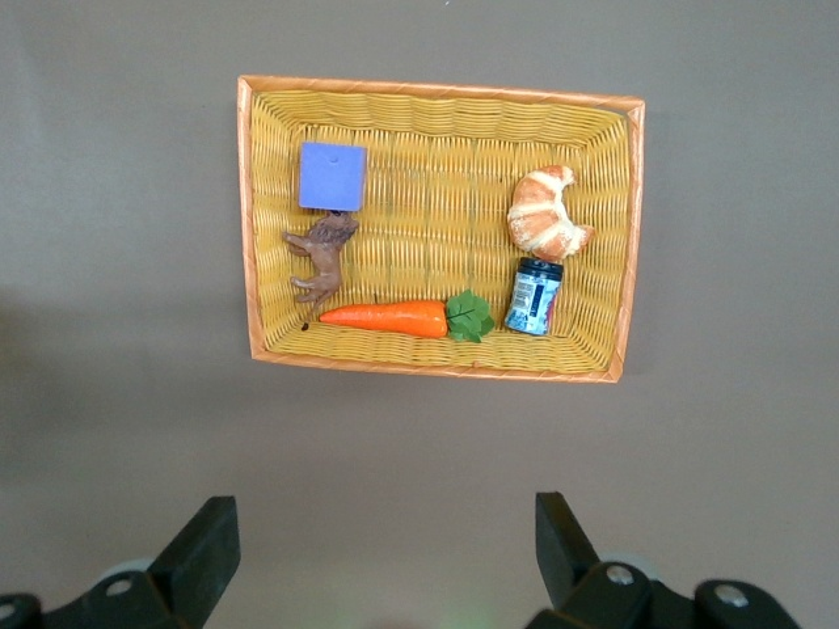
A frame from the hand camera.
From the image, the width of the yellow basket is estimated at 39.5 centimetres.
